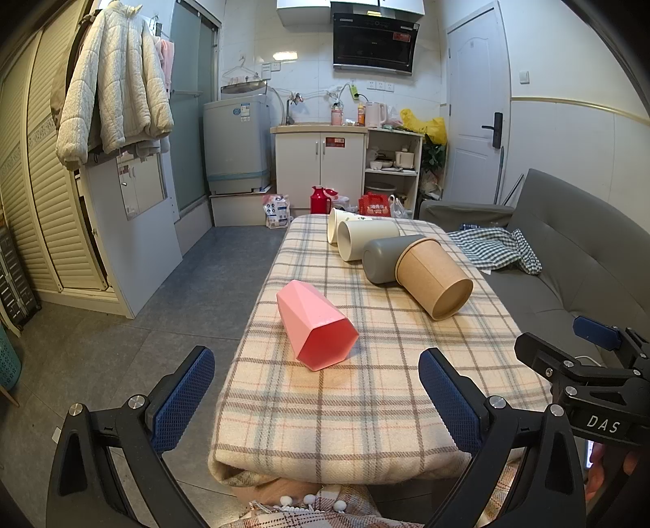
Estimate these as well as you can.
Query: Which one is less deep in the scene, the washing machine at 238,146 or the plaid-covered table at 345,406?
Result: the plaid-covered table
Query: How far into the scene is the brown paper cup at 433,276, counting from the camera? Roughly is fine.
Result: ~0.29 m
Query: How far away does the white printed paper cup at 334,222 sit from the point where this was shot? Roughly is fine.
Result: ~0.47 m
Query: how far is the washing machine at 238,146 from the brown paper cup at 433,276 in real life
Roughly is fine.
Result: ~1.84 m
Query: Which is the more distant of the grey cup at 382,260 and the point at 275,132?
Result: the point at 275,132
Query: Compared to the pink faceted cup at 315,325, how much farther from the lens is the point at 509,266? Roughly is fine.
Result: ~0.60 m
